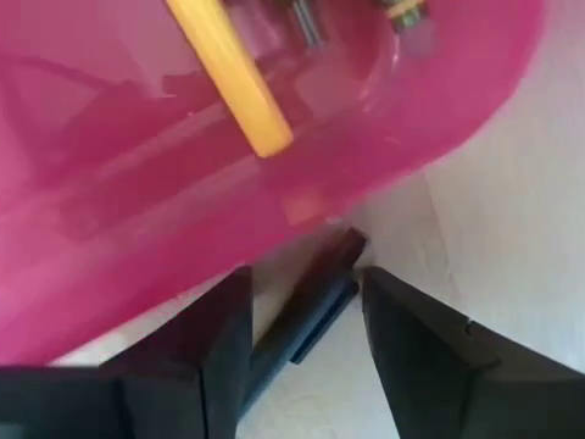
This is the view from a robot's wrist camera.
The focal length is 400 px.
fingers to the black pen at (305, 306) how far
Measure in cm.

Around 0.7 cm

